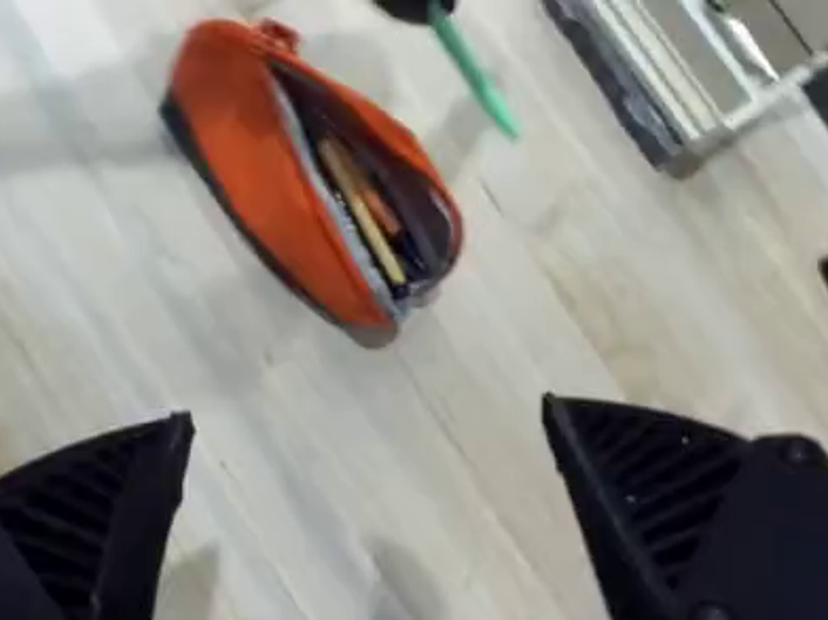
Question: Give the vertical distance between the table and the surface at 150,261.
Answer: It's 0.0 inches up.

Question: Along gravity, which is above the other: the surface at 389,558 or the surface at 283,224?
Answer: The surface at 283,224 is higher.

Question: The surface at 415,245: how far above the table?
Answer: Its height is 2.0 inches.

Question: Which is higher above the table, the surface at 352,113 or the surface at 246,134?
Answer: It's the surface at 352,113.

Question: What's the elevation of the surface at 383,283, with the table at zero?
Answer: Its height is 2.3 inches.

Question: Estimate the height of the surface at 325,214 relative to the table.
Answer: It's 3.3 inches up.

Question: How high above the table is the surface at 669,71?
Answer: Its height is 2.3 inches.

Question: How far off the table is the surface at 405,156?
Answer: It's 4.1 inches up.

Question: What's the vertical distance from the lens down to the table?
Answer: It's 20.4 inches up.

